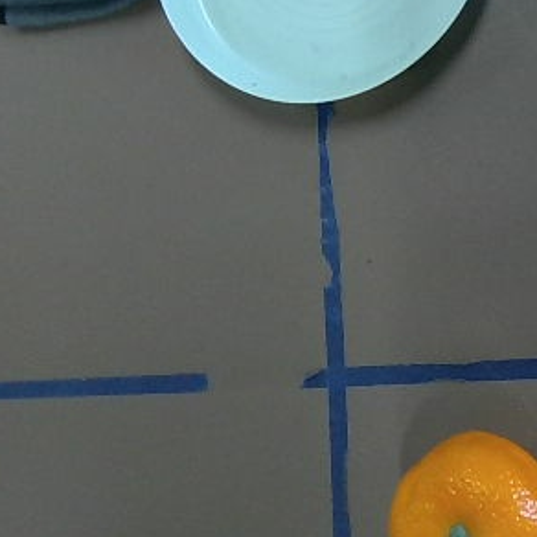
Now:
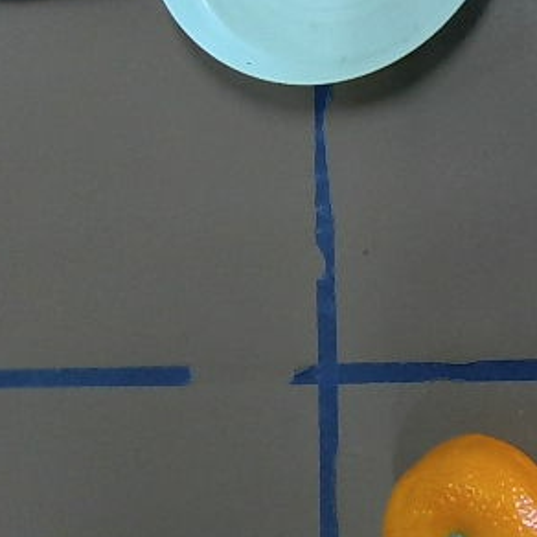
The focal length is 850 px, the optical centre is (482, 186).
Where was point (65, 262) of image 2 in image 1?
[87, 277]
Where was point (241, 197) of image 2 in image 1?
[251, 211]
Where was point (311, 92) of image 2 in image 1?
[314, 110]
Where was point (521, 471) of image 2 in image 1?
[519, 465]
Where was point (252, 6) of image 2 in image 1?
[257, 30]
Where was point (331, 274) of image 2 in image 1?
[338, 283]
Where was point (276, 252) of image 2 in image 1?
[285, 263]
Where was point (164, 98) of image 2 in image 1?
[176, 119]
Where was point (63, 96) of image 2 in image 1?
[82, 120]
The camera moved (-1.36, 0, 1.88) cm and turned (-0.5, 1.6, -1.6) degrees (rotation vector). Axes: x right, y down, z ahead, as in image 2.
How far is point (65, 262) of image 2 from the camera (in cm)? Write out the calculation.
Same point in image 1: (87, 277)
Lens distortion: small
Without the rotation = (87, 277) rotated by (0.5, -1.6, 1.6) degrees = (56, 259)
Parallax in x = 56 - 65 = -9 px, too small to triangulate
Depth by eye ~ 44.5 cm
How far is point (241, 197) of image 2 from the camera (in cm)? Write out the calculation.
Same point in image 1: (251, 211)
Lens distortion: small
Without the rotation = (251, 211) rotated by (0.5, -1.6, 1.6) degrees = (225, 197)
Parallax in x = 225 - 241 = -16 px
Pixels from centre = 225 - 482 = -257 px
Depth = (focal length * move right - pixels from centre * move ahead) / parallax = (850 * (-1.36) - (-257) * 1.88) / (-16) = (-1156 - (-483.16)) / (-16) = -672.84 / (-16) = 42.1 cm
